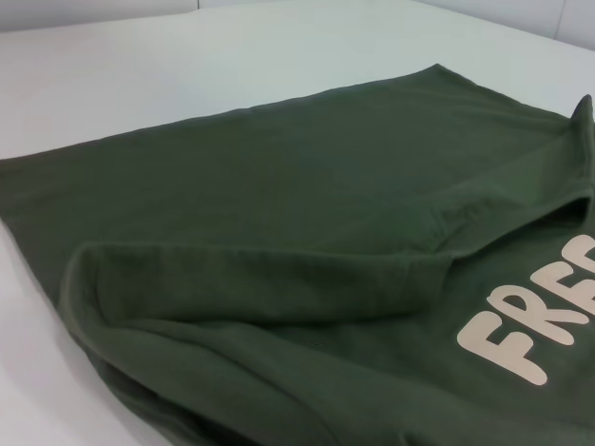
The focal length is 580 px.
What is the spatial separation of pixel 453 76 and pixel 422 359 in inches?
18.66

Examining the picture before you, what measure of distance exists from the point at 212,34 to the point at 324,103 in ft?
0.933

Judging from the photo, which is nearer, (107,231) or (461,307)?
(461,307)

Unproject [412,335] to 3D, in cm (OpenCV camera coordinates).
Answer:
(6.1, 6.0, 30.9)

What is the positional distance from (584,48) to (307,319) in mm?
769

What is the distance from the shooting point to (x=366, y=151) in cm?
50.5

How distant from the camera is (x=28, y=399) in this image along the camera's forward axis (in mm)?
261

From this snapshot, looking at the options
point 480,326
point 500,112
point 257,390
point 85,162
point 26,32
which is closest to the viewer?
point 257,390

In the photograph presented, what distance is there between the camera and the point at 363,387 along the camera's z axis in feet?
0.836

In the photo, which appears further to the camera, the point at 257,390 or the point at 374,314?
the point at 374,314

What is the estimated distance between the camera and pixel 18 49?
69.7 cm

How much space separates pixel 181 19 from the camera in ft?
2.839

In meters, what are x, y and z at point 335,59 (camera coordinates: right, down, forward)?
(0.049, -0.208, 0.740)

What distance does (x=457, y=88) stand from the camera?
2.154ft

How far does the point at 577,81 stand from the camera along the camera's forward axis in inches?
28.33

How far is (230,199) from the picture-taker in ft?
1.385

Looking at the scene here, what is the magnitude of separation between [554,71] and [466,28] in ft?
0.723

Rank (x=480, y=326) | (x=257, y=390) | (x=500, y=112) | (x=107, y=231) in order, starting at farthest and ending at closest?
(x=500, y=112)
(x=107, y=231)
(x=480, y=326)
(x=257, y=390)

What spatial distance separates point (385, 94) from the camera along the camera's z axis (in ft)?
2.077

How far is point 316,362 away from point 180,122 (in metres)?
0.334

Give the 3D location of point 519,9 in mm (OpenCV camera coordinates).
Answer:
(355, -342, 943)

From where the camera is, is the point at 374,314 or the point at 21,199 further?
the point at 21,199

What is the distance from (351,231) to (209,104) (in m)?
0.264
